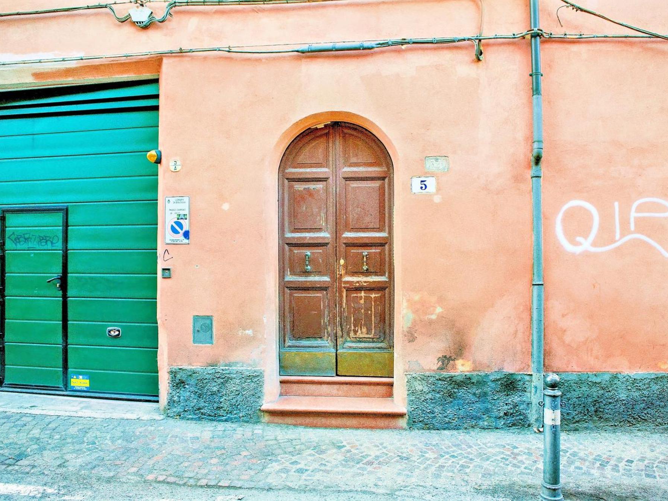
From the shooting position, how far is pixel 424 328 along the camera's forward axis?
4429 millimetres

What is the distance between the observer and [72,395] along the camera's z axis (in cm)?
528

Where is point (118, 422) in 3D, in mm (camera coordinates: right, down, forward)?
(-2137, 1708, 4588)

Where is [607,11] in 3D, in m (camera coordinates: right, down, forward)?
(2.68, -2.34, 4.37)

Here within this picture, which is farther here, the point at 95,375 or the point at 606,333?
the point at 95,375

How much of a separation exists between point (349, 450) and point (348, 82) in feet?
11.4

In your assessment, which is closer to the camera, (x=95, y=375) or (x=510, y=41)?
(x=510, y=41)

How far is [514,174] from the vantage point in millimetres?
4372

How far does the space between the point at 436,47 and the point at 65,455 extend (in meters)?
4.99

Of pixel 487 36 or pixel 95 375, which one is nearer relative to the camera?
pixel 487 36

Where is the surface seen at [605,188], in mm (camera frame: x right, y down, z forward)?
(2645, -607, 4334)

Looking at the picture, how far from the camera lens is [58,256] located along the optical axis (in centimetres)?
541

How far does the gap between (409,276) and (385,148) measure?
4.42ft

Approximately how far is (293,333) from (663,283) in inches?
146

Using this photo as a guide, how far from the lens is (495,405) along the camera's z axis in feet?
14.2

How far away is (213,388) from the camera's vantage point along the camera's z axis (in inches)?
182

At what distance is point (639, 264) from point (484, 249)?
1501 millimetres

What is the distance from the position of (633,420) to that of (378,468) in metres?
2.59

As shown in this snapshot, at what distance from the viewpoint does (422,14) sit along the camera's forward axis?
449 cm

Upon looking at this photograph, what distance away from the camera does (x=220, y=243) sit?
4647 millimetres

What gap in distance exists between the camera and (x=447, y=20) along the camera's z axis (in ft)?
14.6
